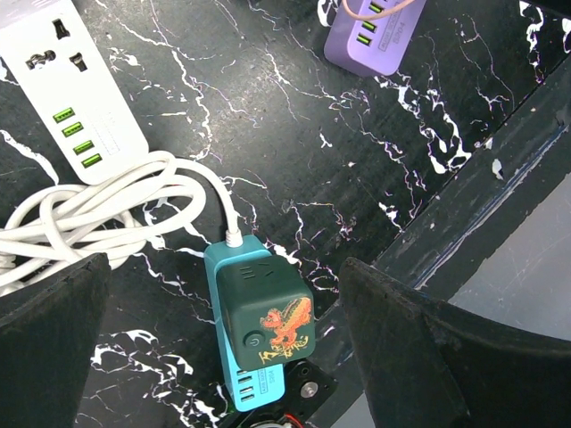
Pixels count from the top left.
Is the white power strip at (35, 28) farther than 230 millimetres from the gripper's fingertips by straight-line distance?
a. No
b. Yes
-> a. No
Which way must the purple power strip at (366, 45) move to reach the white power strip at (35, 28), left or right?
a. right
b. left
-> b. left
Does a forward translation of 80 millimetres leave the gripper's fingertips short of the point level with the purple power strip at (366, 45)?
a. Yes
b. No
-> a. Yes
